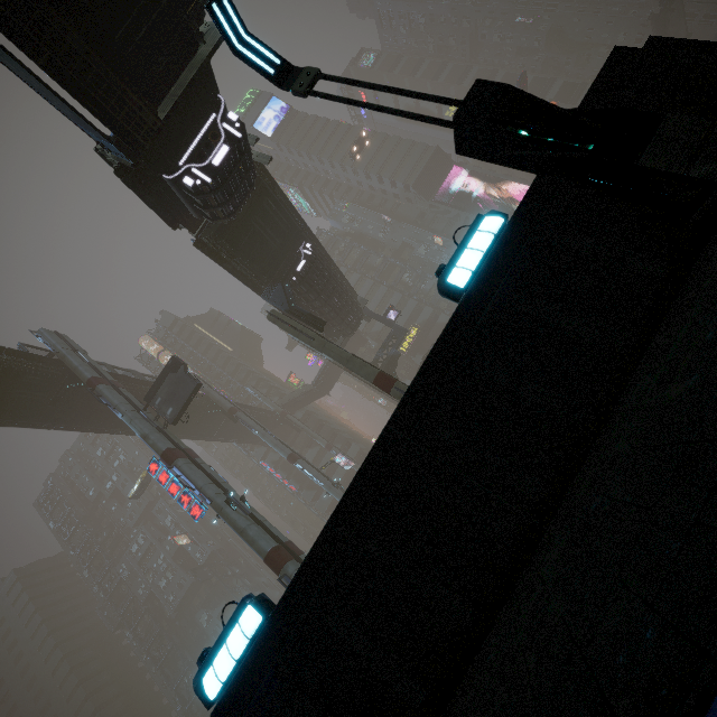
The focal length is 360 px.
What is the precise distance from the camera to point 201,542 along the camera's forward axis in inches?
2456

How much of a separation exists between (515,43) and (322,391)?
8619 centimetres

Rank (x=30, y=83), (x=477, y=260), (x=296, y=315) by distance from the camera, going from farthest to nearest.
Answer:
1. (x=296, y=315)
2. (x=30, y=83)
3. (x=477, y=260)

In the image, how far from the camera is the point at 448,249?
64.0 m

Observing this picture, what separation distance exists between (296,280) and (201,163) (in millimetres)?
10693

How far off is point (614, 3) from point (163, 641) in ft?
474

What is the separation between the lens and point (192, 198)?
596 inches

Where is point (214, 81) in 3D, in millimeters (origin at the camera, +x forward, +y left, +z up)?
(13188, 5296, 10200)

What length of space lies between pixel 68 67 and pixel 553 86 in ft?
296

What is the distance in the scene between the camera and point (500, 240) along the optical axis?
466 cm

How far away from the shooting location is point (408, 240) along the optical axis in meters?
66.9

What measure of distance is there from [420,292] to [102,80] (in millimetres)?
56920

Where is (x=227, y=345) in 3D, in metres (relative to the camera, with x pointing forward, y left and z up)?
(77.38, 28.17, 2.78)

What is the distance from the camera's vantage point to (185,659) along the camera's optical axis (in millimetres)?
58500

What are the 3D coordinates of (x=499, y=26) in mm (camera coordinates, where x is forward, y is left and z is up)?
(77438, -30370, 71751)

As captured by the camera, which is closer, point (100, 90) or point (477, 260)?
point (477, 260)

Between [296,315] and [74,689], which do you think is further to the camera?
[74,689]

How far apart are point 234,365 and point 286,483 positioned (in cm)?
2548

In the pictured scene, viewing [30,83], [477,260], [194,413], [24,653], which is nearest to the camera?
[477,260]

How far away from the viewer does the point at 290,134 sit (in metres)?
77.4

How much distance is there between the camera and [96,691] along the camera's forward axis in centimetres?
6712

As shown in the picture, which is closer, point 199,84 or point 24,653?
point 199,84

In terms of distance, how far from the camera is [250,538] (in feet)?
60.4
